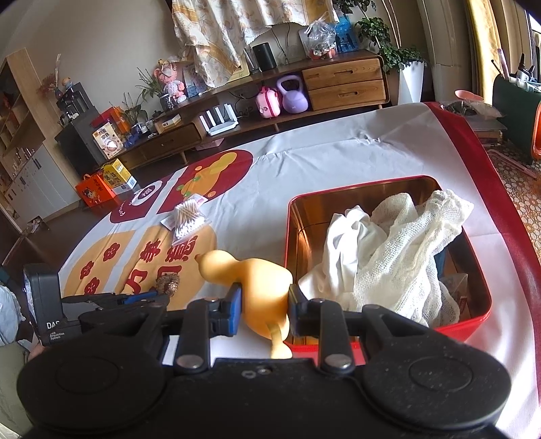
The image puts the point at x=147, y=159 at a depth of 1988 millimeters.
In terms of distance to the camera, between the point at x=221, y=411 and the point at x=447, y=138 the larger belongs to the point at x=447, y=138.
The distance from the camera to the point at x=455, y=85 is 1064 millimeters.
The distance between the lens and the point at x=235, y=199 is 460 millimeters.
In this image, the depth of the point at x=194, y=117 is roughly 1747 millimeters.
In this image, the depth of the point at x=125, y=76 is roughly 1711 millimeters.
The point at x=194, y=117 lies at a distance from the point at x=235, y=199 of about 1599 millimeters.
